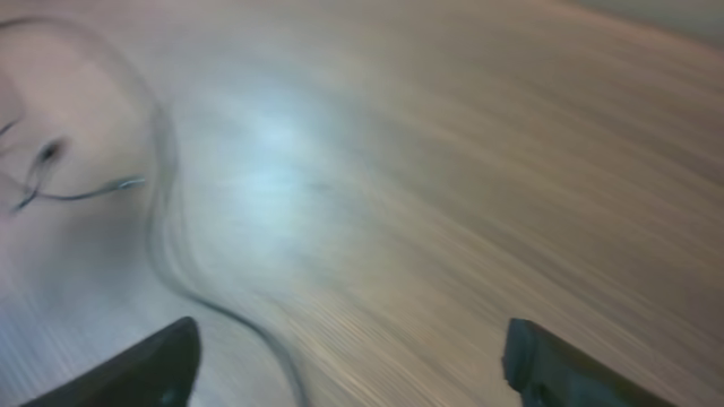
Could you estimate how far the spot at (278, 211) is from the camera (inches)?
12.8 inches
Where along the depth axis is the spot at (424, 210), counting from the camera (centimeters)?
29.6 centimeters
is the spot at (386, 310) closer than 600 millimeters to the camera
yep
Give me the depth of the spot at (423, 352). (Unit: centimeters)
26.1 centimeters
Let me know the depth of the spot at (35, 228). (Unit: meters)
0.378 meters
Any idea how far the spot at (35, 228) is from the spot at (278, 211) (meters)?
0.272 meters
